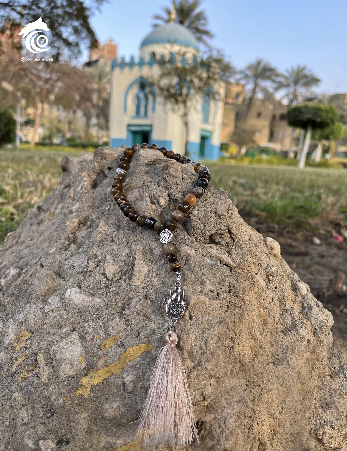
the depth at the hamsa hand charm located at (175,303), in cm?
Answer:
30.8 centimetres.
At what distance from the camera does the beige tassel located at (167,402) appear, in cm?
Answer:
28.1 centimetres.
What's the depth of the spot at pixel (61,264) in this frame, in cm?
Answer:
34.9 centimetres.
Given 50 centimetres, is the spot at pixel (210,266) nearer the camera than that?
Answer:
Yes.
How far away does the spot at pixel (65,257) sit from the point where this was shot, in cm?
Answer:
35.5 centimetres.
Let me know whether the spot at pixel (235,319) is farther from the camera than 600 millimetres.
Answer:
No.
